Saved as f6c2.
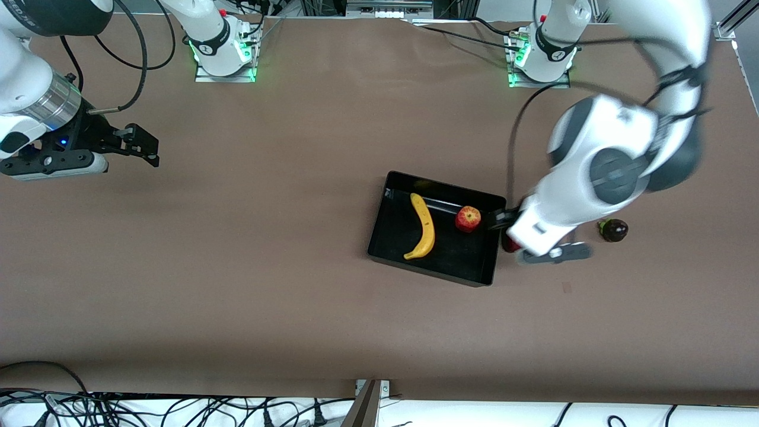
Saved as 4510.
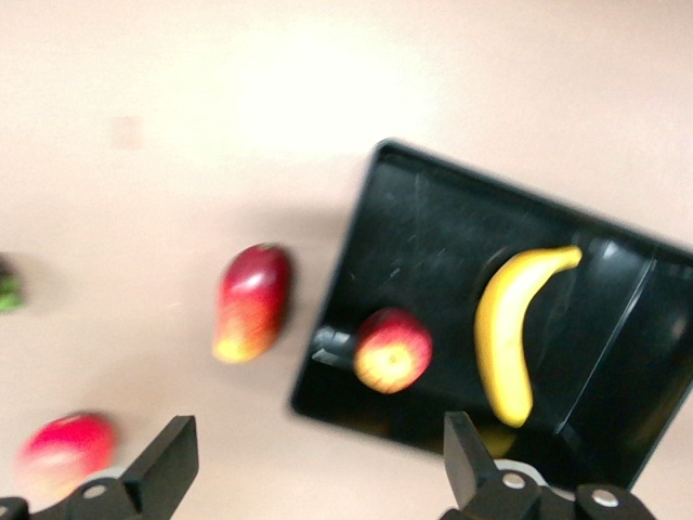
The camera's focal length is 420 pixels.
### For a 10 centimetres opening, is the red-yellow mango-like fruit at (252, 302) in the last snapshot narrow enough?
yes

